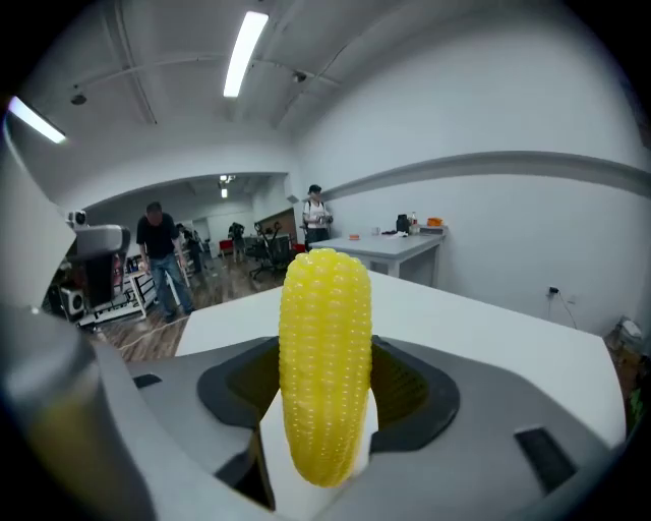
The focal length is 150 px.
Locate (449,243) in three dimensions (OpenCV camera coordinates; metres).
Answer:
(1.264, -0.170, 1.325)

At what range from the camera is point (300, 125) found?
101.82 inches

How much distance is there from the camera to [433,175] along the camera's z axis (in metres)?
1.260

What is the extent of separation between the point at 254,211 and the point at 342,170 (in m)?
4.609

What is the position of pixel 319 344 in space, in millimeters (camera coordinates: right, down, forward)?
(-3, 48, 82)

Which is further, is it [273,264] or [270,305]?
[273,264]

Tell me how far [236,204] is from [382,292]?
6.396m

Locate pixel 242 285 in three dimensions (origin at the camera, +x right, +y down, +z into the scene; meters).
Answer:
(-1.546, 0.469, 2.649)

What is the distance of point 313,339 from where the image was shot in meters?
0.082

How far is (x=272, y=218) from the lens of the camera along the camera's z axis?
17.141 ft

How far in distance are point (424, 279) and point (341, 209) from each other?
1.675 metres

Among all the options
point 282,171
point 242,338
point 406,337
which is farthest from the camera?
point 282,171

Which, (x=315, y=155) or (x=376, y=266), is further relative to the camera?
(x=315, y=155)

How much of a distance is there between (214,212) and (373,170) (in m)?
6.069

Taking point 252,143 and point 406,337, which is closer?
point 406,337

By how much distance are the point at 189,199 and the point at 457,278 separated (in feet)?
25.059

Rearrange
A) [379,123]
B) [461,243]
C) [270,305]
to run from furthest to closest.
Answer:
1. [379,123]
2. [461,243]
3. [270,305]

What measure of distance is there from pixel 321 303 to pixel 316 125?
325.1 centimetres

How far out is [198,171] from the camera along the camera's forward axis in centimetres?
205.8

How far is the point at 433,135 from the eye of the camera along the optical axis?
3.400 ft

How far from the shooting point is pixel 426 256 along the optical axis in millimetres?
1518

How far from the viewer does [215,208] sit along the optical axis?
513.2 cm

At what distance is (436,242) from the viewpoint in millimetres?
1210
